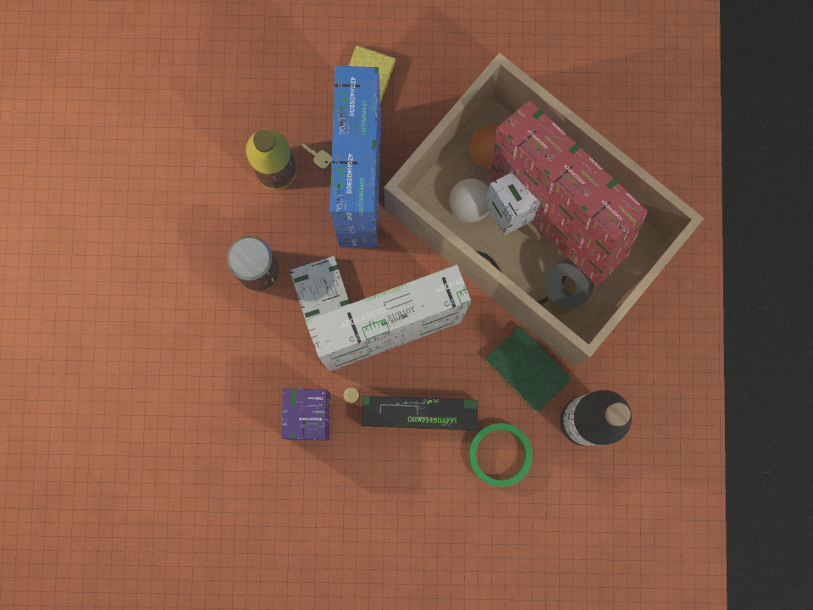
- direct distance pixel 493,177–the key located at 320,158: 1 foot
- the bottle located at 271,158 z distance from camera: 6 feet
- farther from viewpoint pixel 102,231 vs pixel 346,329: pixel 102,231
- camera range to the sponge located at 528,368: 6 feet
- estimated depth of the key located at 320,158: 7 feet
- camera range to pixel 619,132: 7 feet
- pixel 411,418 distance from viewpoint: 6 feet
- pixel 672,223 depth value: 6 feet
